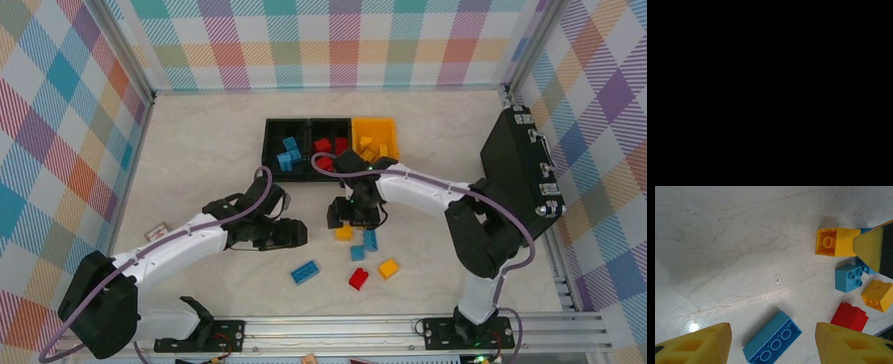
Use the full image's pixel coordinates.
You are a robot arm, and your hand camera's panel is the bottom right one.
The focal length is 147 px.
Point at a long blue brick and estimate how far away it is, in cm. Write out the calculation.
Pixel: (772, 338)
Endpoints: (760, 331), (782, 353)
Apparent span = √((782 − 760)² + (353 − 331)²) = 31 px
Actual span ≈ 3.6 cm
Depth = focal length × actual span ÷ apparent span = 147 × 3.6 ÷ 31 = 17.1 cm
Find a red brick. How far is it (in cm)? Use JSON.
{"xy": [849, 316], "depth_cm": 21.3}
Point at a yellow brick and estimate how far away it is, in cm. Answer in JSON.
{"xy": [833, 241], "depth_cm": 16.3}
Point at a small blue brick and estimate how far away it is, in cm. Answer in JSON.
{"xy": [849, 278], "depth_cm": 19.6}
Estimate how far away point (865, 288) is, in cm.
25.3
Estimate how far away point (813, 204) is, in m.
0.171
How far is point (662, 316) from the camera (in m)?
0.127
